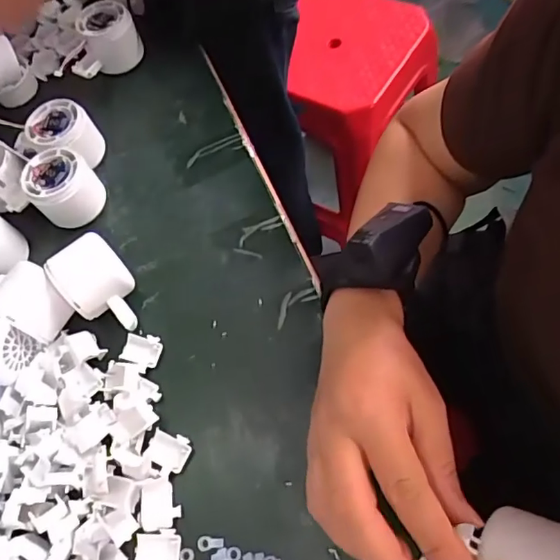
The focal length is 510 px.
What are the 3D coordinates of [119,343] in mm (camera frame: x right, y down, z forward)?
(-131, 52, 419)

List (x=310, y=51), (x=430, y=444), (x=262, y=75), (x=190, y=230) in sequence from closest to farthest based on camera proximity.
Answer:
(x=430, y=444), (x=190, y=230), (x=262, y=75), (x=310, y=51)

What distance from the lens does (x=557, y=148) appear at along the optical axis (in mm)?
266

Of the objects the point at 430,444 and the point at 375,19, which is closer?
the point at 430,444

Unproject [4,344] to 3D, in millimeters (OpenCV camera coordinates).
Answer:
(-207, 49, 386)

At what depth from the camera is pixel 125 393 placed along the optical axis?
1.270 feet

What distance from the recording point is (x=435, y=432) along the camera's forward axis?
27.1cm

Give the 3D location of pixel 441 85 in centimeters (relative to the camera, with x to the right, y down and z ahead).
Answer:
(12.7, -15.2, 40.1)

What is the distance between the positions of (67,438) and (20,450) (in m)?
0.04

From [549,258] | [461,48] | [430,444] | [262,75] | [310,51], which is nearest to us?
[430,444]

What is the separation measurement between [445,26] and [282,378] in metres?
1.62

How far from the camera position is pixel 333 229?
112.8 centimetres

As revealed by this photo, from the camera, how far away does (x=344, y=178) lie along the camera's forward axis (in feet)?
3.39

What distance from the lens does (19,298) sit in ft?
1.30

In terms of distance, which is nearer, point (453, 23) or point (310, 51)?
point (310, 51)

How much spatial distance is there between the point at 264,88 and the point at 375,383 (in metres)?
0.54

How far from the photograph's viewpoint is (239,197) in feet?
1.54

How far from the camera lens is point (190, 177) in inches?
19.16

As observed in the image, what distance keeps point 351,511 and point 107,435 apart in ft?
0.69

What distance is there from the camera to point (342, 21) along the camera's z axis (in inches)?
38.19

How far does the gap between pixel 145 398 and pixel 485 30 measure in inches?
68.31

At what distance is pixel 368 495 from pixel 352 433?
0.03m

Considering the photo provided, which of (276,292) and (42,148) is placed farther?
(42,148)
